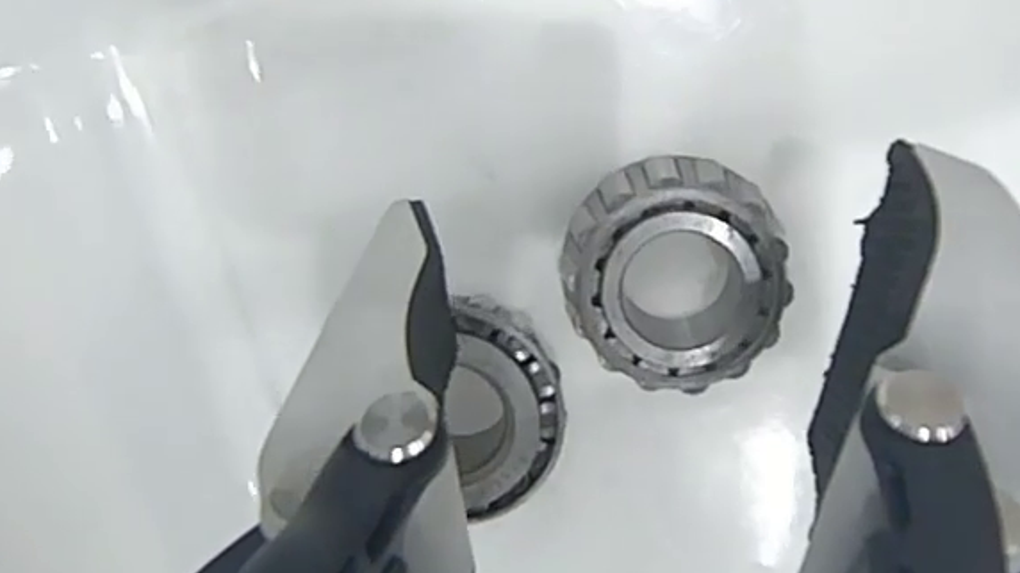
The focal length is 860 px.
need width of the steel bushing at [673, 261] 1.4 inches.
